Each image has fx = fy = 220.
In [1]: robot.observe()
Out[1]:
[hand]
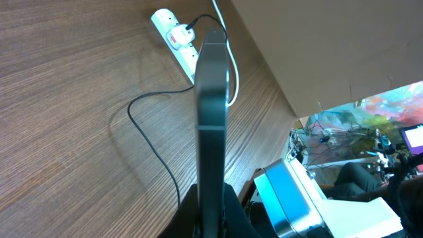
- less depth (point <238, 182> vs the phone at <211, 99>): the phone at <211, 99>
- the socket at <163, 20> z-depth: 20.7 inches
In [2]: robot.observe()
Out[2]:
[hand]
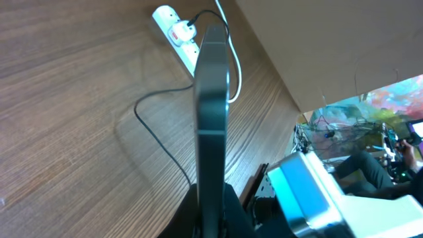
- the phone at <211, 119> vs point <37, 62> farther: point <37, 62>
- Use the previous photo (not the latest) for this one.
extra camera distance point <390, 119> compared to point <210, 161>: 76.9 inches
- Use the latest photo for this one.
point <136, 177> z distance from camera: 15.8 inches
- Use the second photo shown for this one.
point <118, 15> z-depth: 18.4 inches
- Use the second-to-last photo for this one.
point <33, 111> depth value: 12.8 inches
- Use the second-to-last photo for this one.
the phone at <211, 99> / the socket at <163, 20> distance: 21.3 inches
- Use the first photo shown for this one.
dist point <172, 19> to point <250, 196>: 20.4 inches
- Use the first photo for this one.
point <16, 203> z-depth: 11.3 inches
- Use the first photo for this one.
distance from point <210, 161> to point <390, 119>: 101.9 inches
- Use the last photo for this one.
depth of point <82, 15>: 16.3 inches
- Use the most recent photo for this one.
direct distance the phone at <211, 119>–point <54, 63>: 16.4 inches
